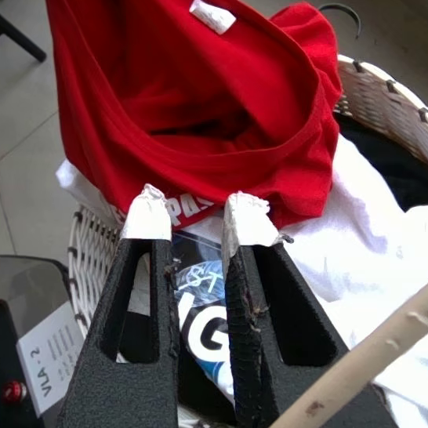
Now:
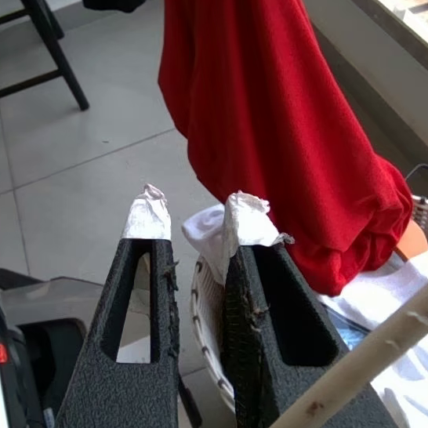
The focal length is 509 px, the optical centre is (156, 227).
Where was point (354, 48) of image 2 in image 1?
out of view
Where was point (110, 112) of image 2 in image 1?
hidden
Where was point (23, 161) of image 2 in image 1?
out of view
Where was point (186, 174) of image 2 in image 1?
hidden
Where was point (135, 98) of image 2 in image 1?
hidden
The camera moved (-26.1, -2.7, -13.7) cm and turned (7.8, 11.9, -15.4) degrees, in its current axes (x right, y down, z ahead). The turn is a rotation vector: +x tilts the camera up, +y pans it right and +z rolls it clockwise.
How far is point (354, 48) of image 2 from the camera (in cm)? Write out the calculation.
In image 1: out of view, so can't triangulate
Depth ≈ 114.2 cm
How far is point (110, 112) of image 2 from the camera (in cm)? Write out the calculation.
In image 1: hidden, so can't triangulate
Depth ≈ 139.9 cm
